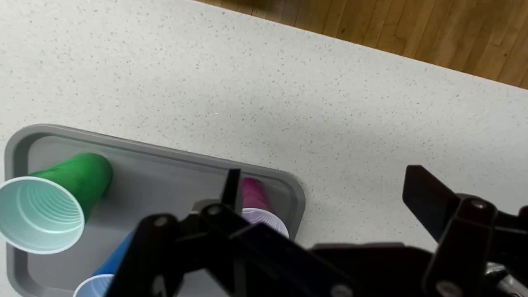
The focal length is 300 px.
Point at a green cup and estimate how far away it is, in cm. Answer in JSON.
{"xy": [50, 198], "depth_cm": 37.3}
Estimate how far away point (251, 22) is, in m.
0.379
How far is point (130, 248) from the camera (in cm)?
9.1
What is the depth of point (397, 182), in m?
0.471
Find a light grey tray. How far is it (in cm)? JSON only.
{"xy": [166, 177], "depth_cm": 43.7}
